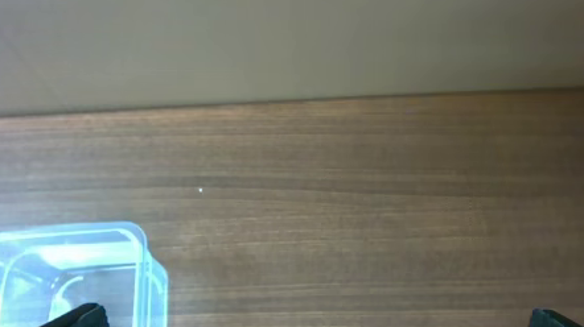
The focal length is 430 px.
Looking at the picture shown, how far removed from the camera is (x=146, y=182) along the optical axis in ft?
1.55

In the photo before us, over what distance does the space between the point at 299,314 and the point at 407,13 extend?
30.1 centimetres

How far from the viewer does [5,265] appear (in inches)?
14.22

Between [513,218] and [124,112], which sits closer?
[513,218]

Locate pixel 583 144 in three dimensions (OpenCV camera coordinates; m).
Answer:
(0.343, -0.023, 0.482)

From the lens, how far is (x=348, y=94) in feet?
1.67

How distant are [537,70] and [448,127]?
12.0 centimetres

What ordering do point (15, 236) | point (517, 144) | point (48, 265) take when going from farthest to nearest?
1. point (517, 144)
2. point (48, 265)
3. point (15, 236)

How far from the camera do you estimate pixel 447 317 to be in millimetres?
402

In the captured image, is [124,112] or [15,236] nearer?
[15,236]

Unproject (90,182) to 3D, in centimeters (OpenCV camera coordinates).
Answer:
(-21.5, 2.1, 47.2)

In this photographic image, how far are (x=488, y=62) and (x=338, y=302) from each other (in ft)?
1.00

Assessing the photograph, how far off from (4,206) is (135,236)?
21.5cm

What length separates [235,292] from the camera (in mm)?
418

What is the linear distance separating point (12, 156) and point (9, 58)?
0.12 meters

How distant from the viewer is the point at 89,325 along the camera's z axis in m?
0.09

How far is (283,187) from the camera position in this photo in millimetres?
466

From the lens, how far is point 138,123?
19.86 inches

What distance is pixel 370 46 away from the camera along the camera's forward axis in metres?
0.43

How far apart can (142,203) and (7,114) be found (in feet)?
0.66

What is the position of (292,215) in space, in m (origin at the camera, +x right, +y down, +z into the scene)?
(0.002, 0.055, 0.451)

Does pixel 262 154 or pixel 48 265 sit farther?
pixel 262 154

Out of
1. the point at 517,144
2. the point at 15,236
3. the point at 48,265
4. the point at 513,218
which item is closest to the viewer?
the point at 15,236
